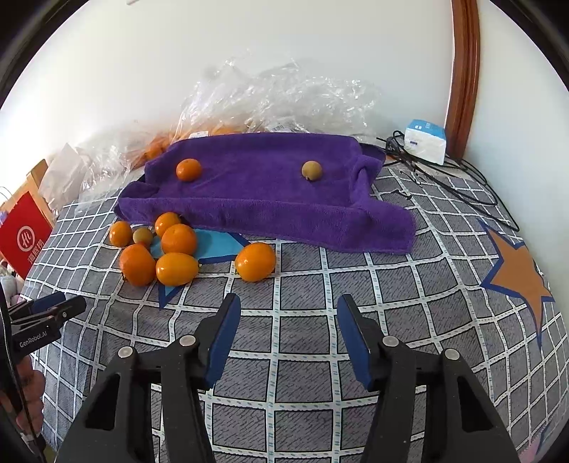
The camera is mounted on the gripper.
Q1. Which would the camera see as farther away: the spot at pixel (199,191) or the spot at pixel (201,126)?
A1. the spot at pixel (201,126)

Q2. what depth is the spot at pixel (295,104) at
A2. 37.9 cm

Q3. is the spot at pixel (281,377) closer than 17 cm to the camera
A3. yes

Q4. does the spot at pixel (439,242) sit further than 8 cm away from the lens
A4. yes

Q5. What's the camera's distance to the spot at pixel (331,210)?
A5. 19.4 cm

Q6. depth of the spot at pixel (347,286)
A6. 17.8 cm

